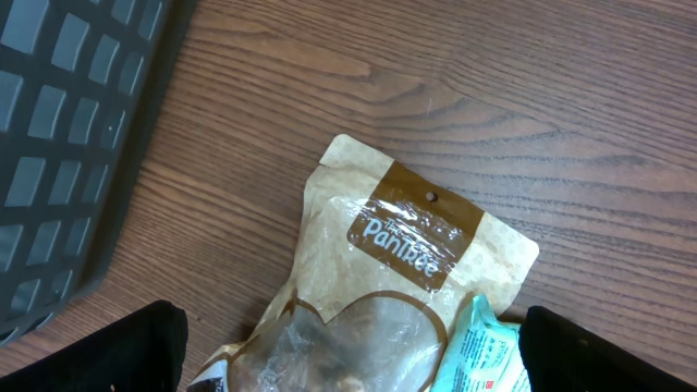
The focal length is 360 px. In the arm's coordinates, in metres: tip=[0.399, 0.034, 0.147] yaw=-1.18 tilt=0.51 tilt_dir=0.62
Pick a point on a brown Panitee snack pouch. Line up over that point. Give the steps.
Brown Panitee snack pouch: at (403, 250)
Spot straight below the gripper: (374, 259)
Offset right in the image ≈ 0.018 m
Offset up in the image ≈ 0.004 m
Image right, in the arm's axes = (cos(yaw), sin(yaw)) = (cos(-1.18), sin(-1.18)) = (0.381, -0.925)
Image up, in the arm's axes = (-sin(yaw), cos(yaw)) = (0.925, 0.381)
Move = offset right * image right + offset up * image up = 0.018 * (0.381, -0.925) + 0.004 * (0.925, 0.381) = (0.011, -0.015) m
Goal = tip + move = (0.399, 0.034) + (0.011, -0.015) = (0.410, 0.019) m
Distance to move = sqrt(0.011^2 + (-0.015)^2) = 0.019 m
Lined up before the move (within 0.02 m)? 0.019 < 0.02, so yes
